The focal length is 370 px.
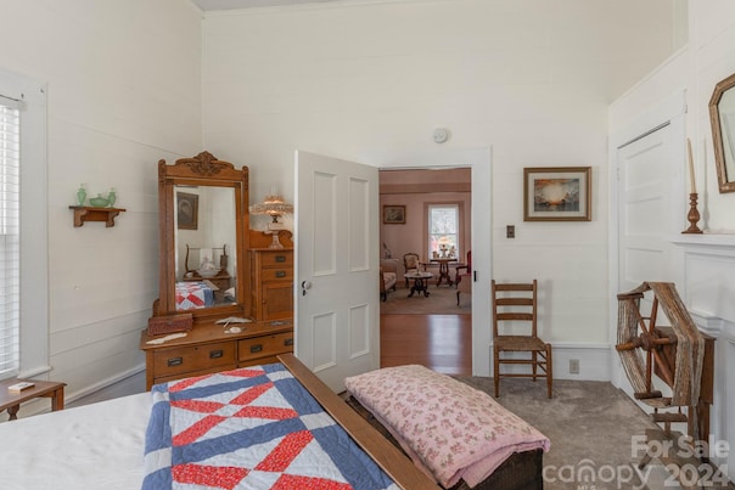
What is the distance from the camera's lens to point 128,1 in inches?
107

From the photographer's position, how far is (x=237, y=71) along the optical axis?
11.8ft

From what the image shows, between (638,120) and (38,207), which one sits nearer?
(38,207)

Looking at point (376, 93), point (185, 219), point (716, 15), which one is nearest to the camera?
point (716, 15)

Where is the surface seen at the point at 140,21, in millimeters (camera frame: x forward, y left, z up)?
(2842, 1718, 1696)

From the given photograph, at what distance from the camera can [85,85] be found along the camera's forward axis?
2400 millimetres

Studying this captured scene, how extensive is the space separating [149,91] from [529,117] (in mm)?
3197

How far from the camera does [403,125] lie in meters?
3.50

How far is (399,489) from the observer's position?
0.93 m

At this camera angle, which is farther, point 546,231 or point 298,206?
point 546,231

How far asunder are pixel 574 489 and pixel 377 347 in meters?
1.88

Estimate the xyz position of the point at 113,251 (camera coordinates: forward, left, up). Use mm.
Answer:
(2629, 1784, -43)

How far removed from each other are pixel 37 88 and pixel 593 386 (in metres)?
4.45

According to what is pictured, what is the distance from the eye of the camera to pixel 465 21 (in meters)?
3.39

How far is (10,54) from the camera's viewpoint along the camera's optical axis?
1971 mm

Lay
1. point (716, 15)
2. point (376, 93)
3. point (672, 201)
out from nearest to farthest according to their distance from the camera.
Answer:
1. point (716, 15)
2. point (672, 201)
3. point (376, 93)

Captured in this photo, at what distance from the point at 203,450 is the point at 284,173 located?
112 inches

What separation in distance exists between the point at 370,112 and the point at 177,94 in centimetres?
171

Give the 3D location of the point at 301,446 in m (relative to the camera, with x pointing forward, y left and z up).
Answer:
(1.09, 0.19, -0.59)

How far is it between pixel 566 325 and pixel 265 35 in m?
3.88

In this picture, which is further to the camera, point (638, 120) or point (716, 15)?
point (638, 120)

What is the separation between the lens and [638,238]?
2836 mm

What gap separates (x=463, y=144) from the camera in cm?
345
